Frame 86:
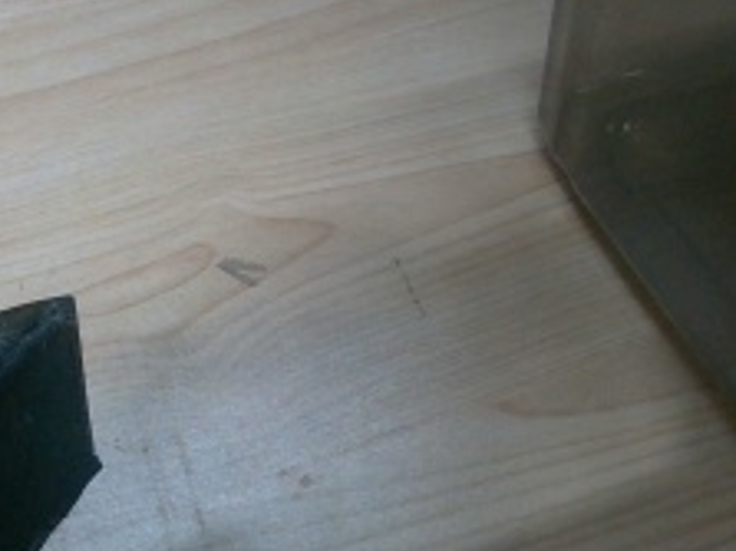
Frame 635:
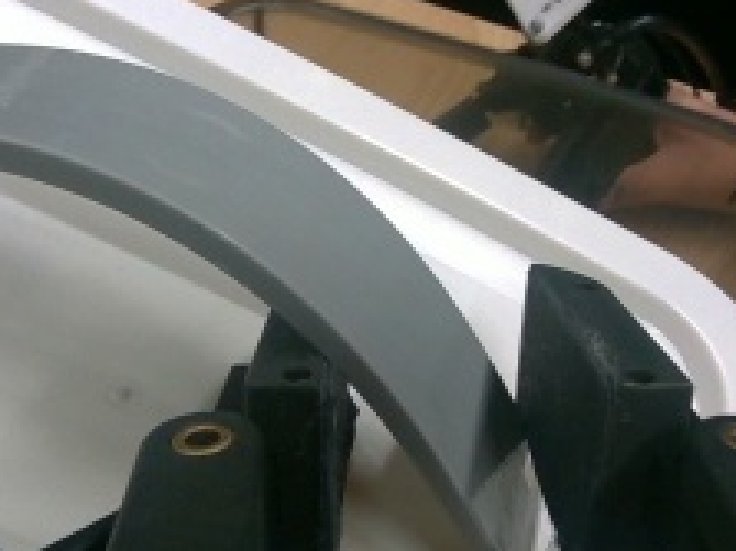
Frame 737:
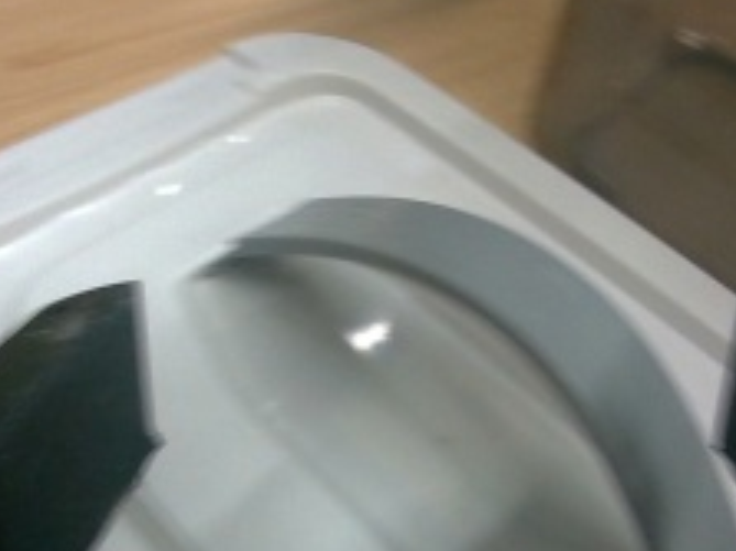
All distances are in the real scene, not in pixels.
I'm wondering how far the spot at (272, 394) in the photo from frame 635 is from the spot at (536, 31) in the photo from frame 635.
313mm

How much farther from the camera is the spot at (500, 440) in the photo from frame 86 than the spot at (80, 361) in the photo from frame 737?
51mm

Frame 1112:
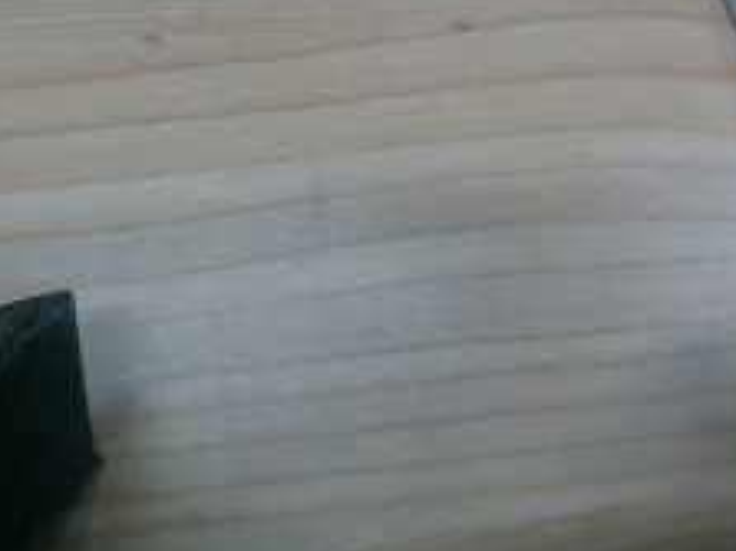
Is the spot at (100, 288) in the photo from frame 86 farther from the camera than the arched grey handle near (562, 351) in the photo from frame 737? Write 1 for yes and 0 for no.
1

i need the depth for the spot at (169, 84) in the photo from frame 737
197mm

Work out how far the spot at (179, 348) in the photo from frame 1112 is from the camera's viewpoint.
102mm

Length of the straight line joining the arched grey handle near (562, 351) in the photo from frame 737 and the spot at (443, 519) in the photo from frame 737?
50mm

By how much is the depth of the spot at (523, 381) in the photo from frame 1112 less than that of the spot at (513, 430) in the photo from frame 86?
29mm

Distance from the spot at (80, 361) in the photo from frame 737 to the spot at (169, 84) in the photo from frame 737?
136mm

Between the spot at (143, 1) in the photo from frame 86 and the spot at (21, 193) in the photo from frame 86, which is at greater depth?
The spot at (143, 1) in the photo from frame 86

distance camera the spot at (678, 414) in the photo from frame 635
75mm

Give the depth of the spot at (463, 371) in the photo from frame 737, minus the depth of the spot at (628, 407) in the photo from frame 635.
88mm

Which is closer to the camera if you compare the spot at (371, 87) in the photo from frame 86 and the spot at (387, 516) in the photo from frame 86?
The spot at (387, 516) in the photo from frame 86

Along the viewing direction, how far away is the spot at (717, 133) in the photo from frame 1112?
120mm

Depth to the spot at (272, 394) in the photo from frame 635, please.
74mm

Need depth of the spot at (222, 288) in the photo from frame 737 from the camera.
164mm

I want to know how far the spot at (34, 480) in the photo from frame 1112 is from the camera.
72mm

